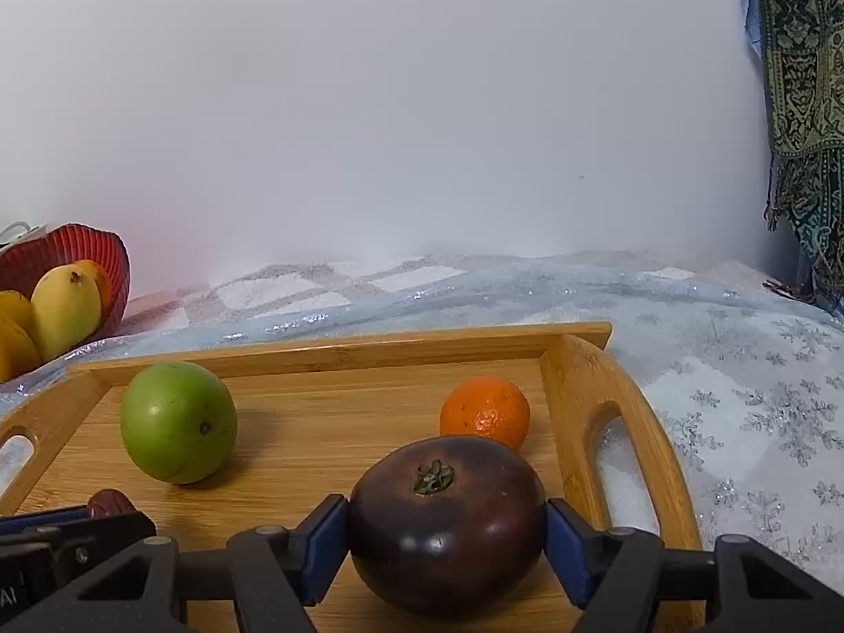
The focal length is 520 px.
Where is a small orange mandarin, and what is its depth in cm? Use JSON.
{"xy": [486, 412], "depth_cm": 20.9}
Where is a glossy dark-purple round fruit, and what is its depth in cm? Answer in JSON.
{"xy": [446, 528], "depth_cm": 12.3}
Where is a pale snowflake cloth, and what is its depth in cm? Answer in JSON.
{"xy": [799, 424], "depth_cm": 24.1}
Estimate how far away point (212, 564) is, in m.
0.087
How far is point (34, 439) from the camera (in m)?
0.252
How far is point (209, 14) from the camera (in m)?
0.427
